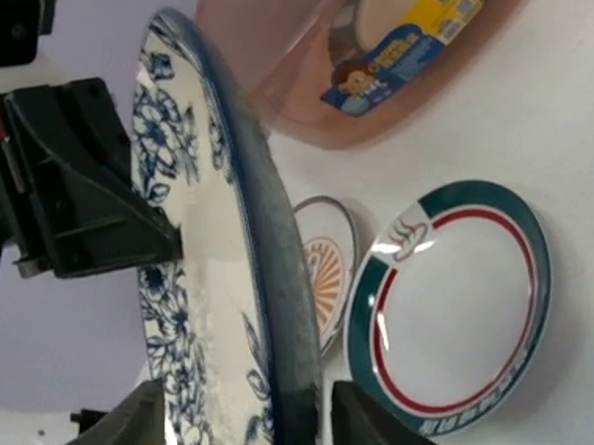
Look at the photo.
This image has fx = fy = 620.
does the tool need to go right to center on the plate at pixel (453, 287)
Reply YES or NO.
YES
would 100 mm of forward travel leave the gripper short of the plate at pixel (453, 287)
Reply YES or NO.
YES
